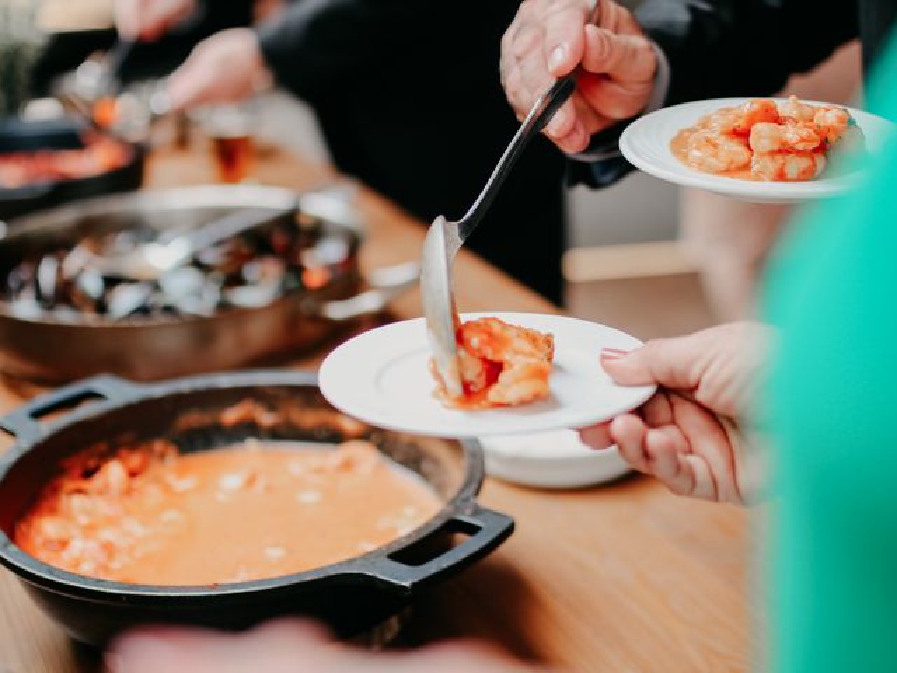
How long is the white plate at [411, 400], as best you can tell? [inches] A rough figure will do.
6 inches

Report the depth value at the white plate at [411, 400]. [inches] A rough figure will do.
32 inches

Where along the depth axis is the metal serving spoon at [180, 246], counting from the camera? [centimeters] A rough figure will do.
155 centimeters

